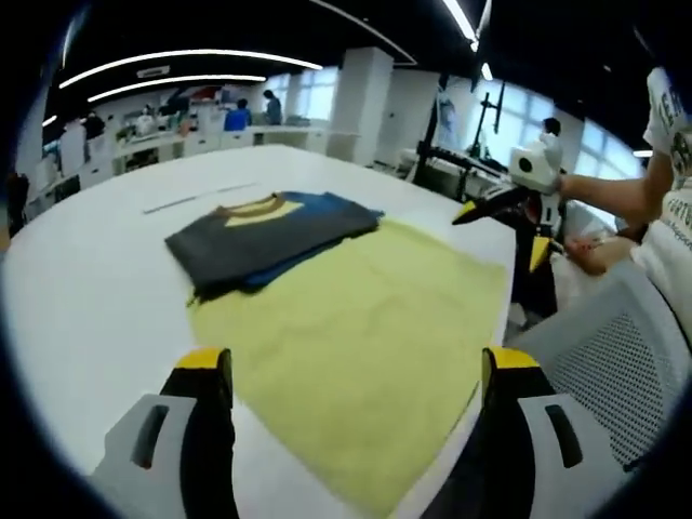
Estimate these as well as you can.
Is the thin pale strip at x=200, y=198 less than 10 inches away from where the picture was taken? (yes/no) no
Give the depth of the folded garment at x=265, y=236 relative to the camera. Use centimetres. 29.7
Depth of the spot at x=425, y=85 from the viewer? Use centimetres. 366.8
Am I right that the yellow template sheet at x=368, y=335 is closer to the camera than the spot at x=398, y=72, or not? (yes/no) yes
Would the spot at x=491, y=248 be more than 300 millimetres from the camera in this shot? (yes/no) yes
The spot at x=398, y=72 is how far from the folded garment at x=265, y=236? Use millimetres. 5423
